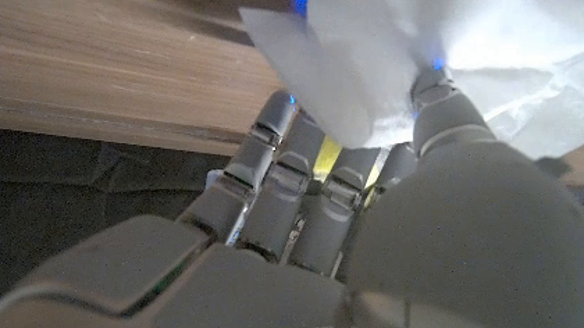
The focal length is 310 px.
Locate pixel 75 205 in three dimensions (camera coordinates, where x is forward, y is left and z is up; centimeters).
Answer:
(71.6, 45.8, -8.6)

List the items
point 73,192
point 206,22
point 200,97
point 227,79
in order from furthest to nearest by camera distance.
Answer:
point 73,192
point 200,97
point 227,79
point 206,22

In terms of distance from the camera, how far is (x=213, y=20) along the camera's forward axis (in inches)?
6.08

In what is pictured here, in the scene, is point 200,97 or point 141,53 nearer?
point 141,53

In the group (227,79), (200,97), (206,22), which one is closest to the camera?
(206,22)

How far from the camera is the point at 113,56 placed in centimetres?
21.5

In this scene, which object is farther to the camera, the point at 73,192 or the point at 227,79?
the point at 73,192

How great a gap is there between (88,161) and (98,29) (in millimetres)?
643

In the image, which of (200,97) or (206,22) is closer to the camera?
(206,22)

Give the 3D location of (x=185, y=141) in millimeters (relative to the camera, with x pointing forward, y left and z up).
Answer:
(584, 186, 35)

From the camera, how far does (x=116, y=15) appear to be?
164 mm

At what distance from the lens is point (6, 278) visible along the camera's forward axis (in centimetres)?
68.6

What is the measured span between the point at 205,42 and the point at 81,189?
684mm

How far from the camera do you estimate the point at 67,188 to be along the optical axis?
0.717 metres

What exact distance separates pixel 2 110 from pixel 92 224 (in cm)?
30.6

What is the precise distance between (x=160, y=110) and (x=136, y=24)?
20.5cm

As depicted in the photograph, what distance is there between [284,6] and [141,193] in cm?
69.8

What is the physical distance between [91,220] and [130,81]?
1.872 ft

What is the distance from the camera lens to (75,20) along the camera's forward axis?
0.173 metres

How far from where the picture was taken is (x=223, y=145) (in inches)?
23.16

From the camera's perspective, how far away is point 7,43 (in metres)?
0.218

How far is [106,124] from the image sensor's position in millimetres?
492

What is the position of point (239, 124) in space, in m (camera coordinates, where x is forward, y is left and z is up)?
(0.382, 0.060, 0.042)
